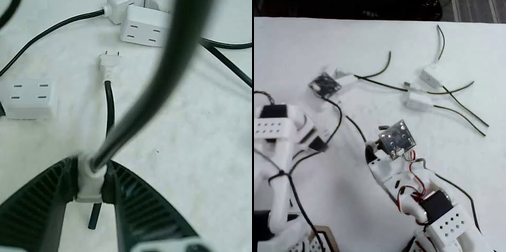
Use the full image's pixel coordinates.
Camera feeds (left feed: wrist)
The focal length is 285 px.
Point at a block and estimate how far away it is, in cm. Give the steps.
Pixel: (25, 99)
Edges: (26, 78), (27, 119)
Size in pixels = √((27 - 26)² + (119 - 78)²) = 41 px
Actual size ≈ 3.3 cm
Depth = focal length · actual size / size in pixels = 285 · 3.3 / 41 = 22.9 cm
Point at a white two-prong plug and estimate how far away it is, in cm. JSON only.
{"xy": [88, 187], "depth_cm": 12.7}
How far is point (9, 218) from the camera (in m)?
0.089
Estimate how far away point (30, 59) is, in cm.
26.7
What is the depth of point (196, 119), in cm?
23.9
